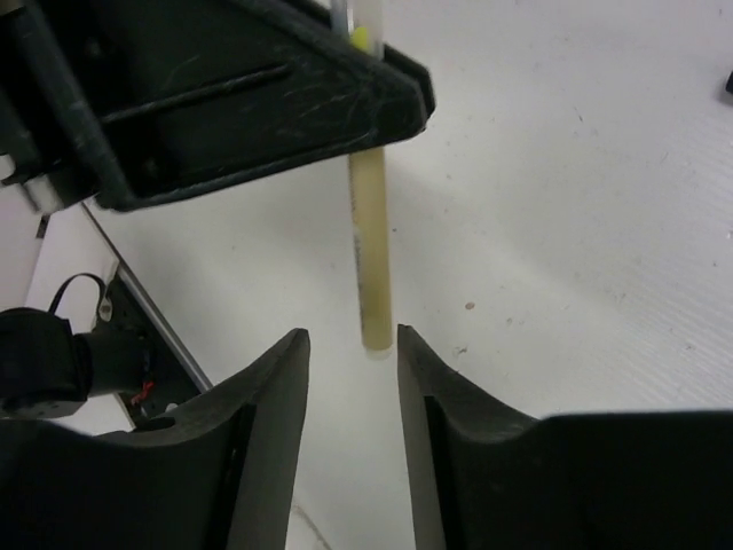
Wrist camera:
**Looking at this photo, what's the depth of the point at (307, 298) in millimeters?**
Around 339 mm.

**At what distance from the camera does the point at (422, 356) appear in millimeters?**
Around 112 mm.

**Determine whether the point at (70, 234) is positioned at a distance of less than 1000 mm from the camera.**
Yes.

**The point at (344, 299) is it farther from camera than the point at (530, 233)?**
Yes.

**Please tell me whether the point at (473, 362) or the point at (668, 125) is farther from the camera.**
The point at (473, 362).

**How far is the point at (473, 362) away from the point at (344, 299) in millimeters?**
Around 102 mm.

